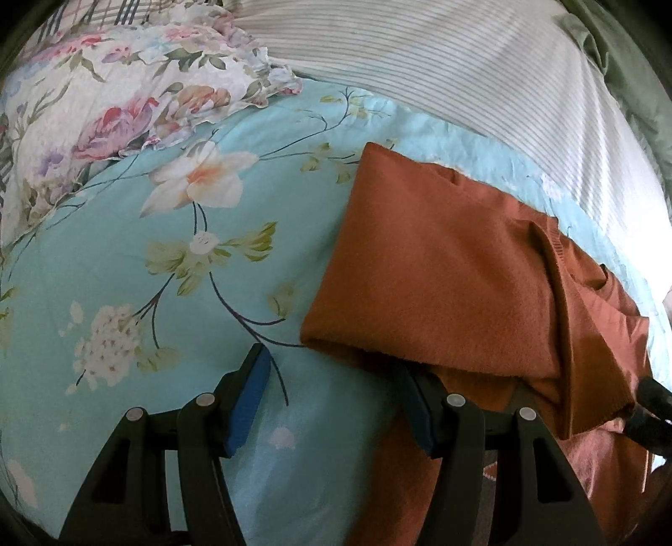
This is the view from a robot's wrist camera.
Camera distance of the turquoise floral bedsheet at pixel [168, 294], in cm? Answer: ~12 centimeters
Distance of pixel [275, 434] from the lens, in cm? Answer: ~10 centimeters
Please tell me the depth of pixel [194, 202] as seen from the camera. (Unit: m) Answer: ~0.17 meters
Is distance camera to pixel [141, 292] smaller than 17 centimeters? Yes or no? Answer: yes
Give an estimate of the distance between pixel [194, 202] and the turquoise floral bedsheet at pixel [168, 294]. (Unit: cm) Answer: ~8 centimeters
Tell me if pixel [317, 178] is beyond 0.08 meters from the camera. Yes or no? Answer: yes
